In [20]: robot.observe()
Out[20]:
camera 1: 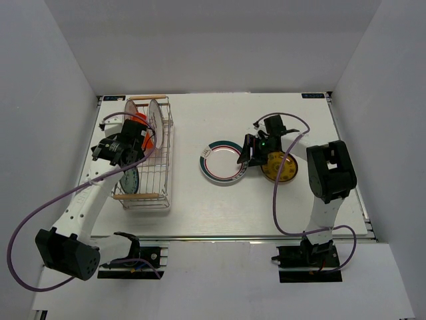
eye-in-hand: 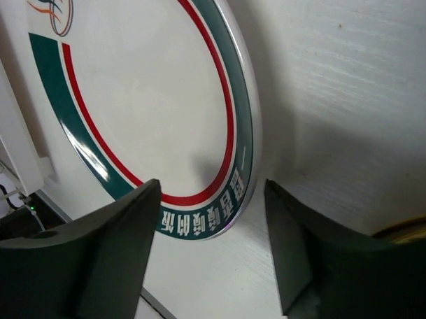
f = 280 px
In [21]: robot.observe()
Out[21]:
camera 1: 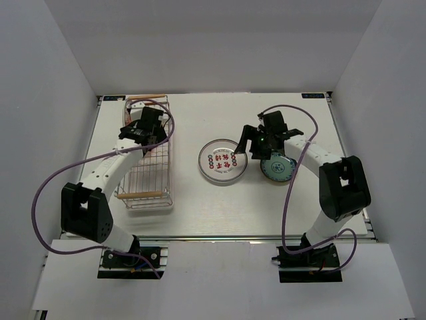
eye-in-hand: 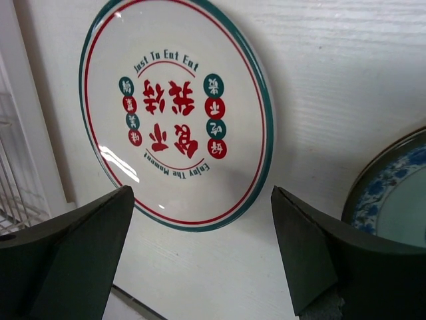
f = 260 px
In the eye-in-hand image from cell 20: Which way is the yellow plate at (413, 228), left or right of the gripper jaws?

right

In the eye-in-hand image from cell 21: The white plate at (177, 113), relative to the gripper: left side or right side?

left

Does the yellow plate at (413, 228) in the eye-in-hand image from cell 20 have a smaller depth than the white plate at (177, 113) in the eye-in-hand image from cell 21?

Yep

